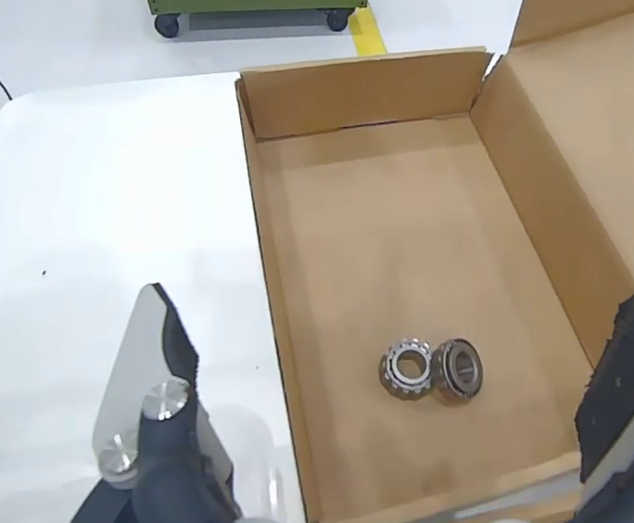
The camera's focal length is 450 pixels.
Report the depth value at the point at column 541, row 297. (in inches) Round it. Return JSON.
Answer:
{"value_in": 12}
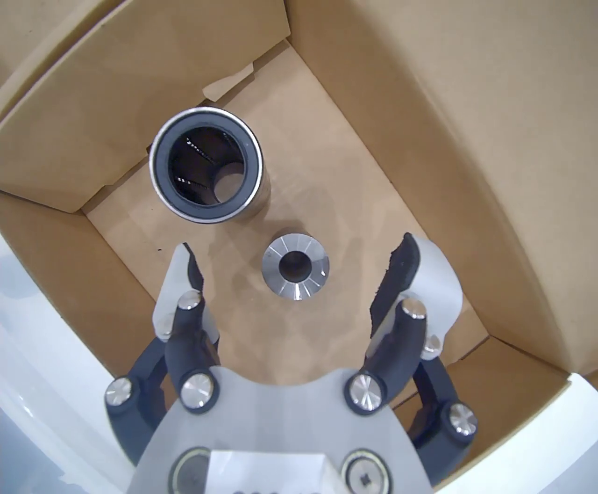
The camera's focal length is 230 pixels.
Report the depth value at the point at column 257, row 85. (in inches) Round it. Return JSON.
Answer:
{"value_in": 6}
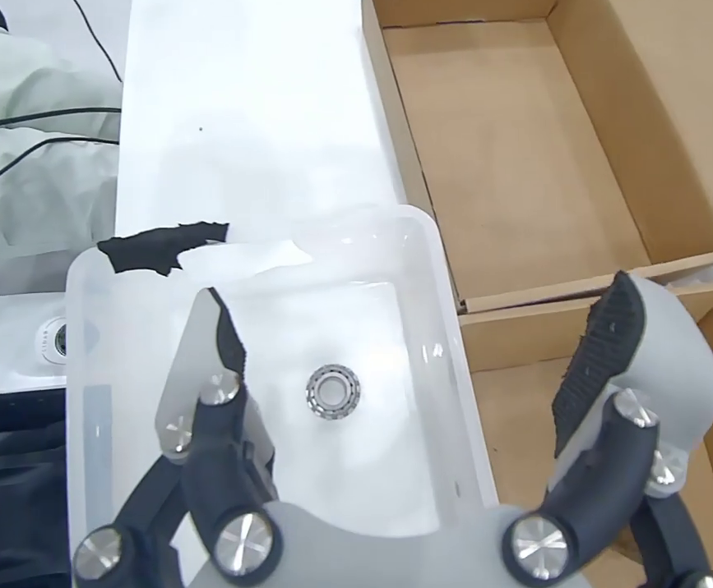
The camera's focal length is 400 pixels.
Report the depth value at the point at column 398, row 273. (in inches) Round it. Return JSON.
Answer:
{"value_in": 12}
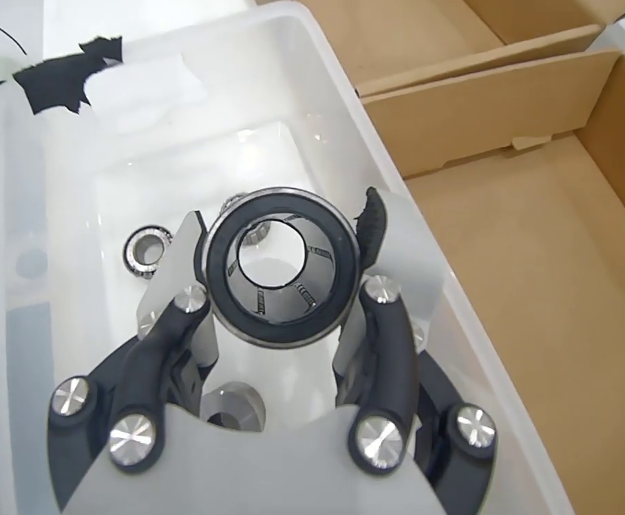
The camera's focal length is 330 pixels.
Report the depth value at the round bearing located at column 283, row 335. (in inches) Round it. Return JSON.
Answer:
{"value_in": 4}
